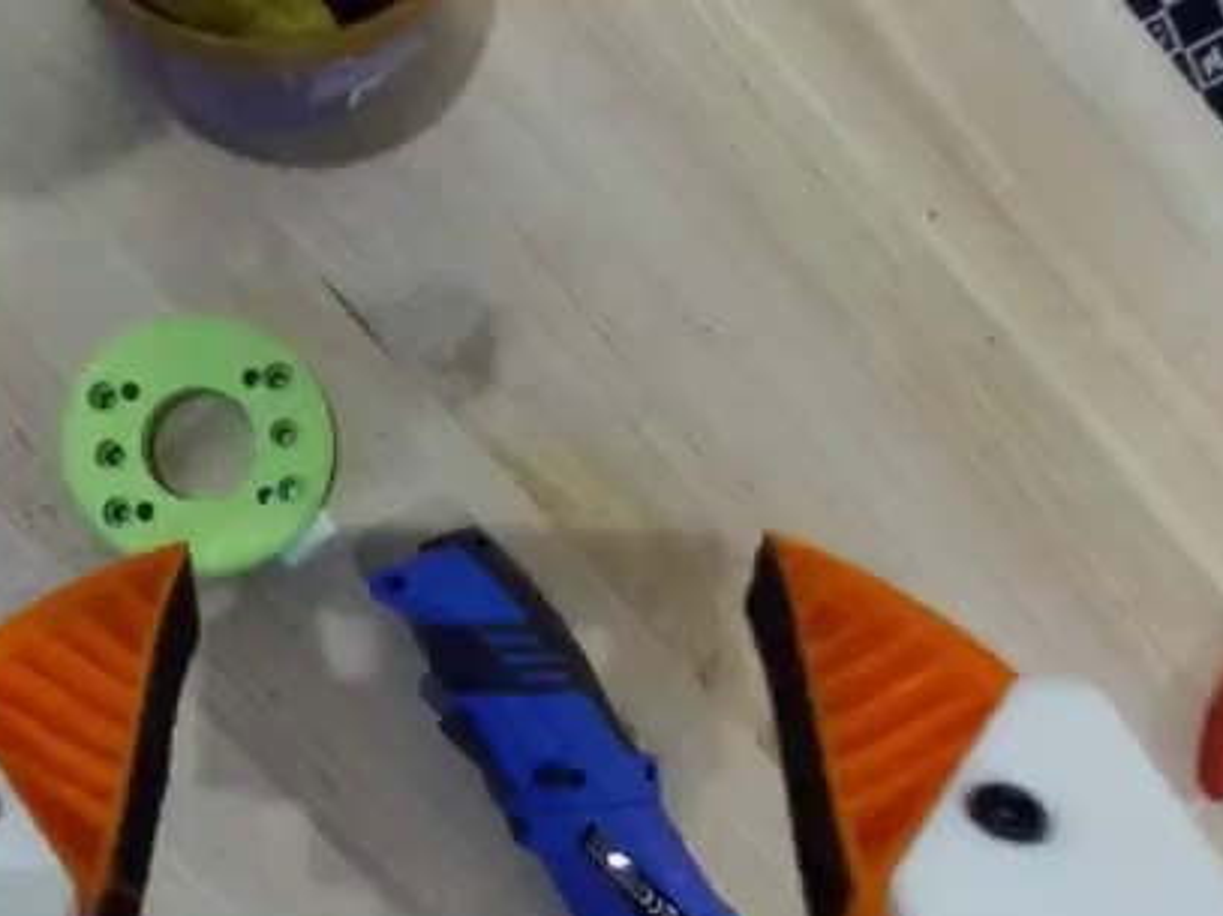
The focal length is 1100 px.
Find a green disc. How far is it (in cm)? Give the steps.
Pixel: (178, 358)
Edge pixels: (71, 404), (330, 481)
Apparent size = √((330 - 71)² + (481 - 404)²) = 270 px
Real size ≈ 8.8 cm
Distance = focal length · real size / apparent size = 1100 · 8.8 / 270 = 35.9 cm
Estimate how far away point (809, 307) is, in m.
0.419
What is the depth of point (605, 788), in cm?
36.1
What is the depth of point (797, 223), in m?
0.419
